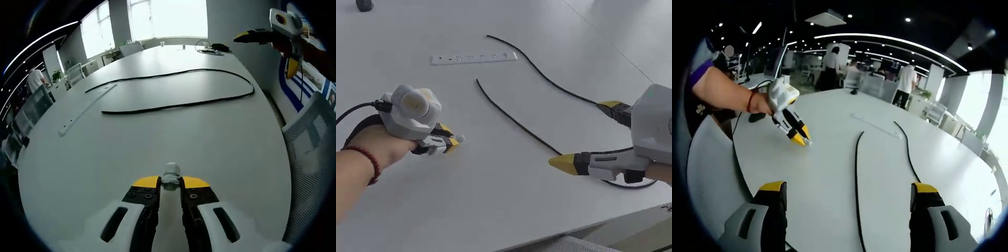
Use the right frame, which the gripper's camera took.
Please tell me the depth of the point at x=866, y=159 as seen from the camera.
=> about 35.5cm
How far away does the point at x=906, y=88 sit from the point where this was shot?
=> about 220.5cm
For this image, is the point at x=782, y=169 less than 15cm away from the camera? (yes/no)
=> no
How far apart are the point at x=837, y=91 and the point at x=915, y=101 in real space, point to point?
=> about 270.9cm
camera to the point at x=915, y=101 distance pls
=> about 265.6cm
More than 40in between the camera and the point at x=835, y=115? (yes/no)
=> no
